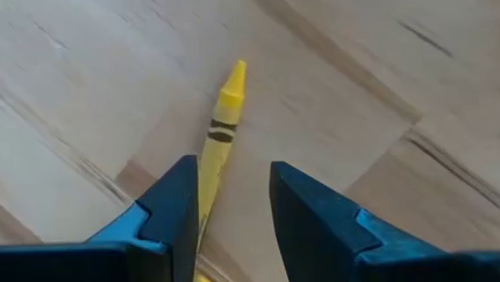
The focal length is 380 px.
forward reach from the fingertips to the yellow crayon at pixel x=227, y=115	21 millimetres
